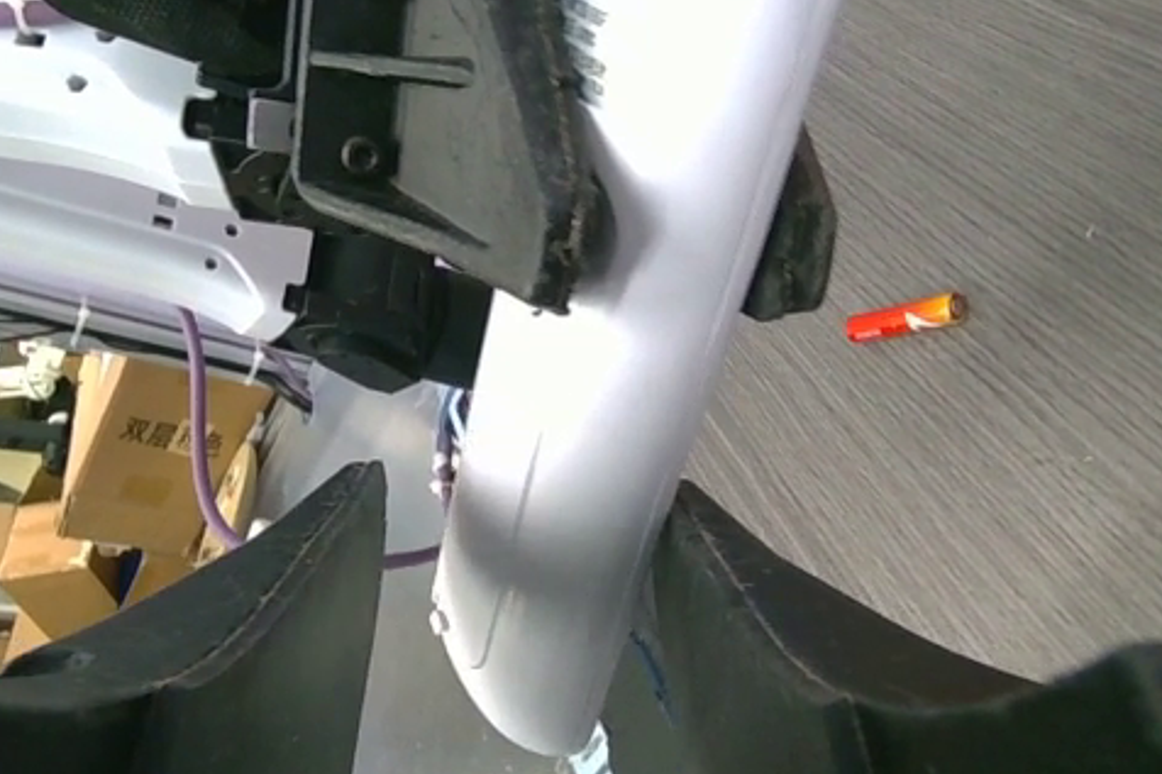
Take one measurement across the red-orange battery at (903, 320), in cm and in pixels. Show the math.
True span ≈ 4.3 cm
Endpoints: (848, 334), (966, 305)
Apparent span = sqrt((966 - 848)^2 + (334 - 305)^2) = 122 px
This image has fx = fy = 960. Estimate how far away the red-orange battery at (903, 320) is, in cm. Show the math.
Distance = focal length * true span / apparent span = 960 * 4.3 / 122 = 33.8 cm
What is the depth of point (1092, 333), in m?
0.278
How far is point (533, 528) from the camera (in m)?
0.129
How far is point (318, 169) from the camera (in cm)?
16.2
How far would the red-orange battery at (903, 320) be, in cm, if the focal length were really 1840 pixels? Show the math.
Distance = focal length * true span / apparent span = 1840 * 4.3 / 122 = 64.9 cm
